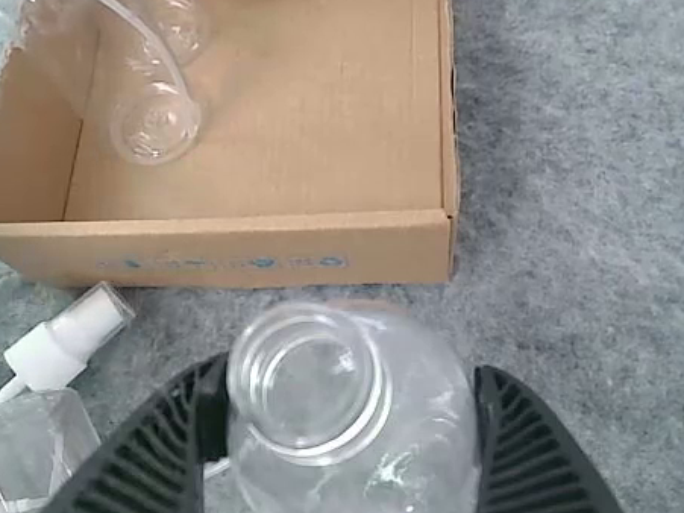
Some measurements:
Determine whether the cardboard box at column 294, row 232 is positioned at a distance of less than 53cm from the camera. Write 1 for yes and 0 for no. 1
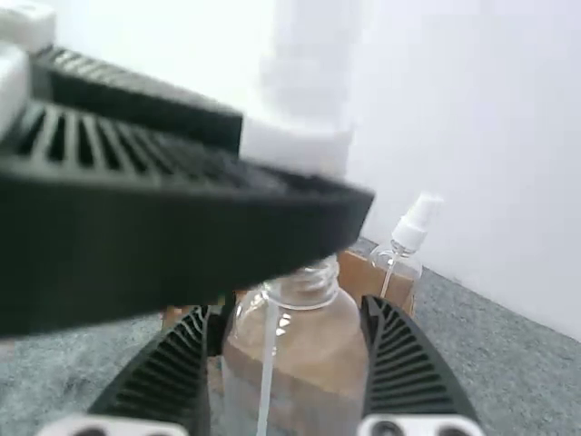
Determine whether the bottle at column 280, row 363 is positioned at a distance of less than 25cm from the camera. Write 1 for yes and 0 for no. 1
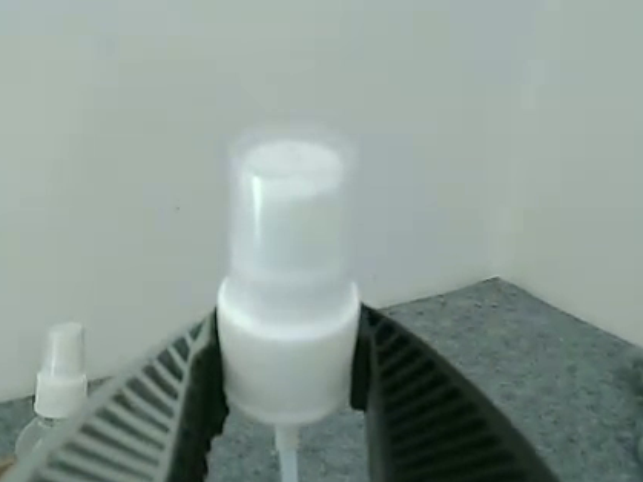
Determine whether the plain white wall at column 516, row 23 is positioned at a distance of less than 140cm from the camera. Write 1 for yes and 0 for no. 1
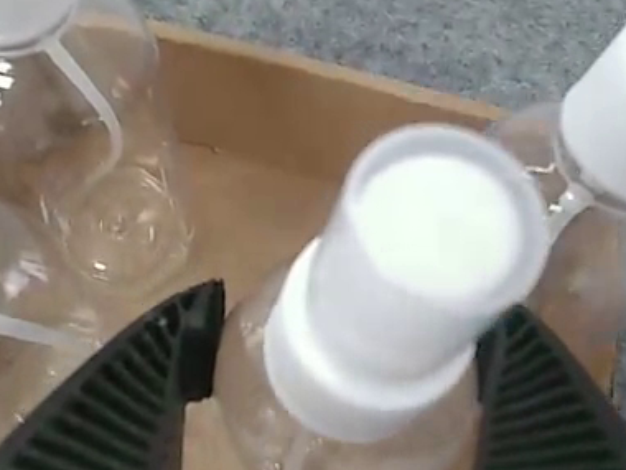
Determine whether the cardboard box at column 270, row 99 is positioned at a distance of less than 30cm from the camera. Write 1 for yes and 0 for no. 1
